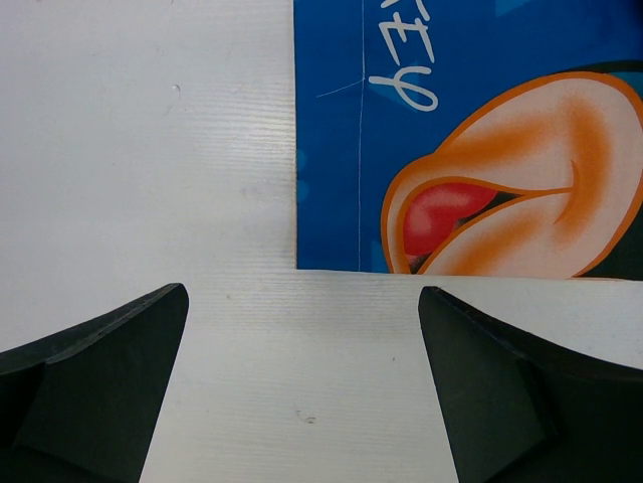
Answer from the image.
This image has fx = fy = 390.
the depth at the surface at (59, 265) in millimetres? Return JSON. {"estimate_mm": 303}
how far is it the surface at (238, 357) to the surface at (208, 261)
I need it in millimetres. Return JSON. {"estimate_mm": 80}
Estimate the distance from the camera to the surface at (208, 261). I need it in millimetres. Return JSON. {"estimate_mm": 293}
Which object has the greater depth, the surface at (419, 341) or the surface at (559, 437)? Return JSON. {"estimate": "surface at (419, 341)"}
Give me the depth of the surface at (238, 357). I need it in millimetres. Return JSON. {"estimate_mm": 308}
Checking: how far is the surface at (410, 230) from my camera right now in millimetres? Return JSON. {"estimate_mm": 276}
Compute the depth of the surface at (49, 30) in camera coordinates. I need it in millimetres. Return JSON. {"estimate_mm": 267}
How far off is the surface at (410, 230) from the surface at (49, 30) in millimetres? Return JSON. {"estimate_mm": 285}
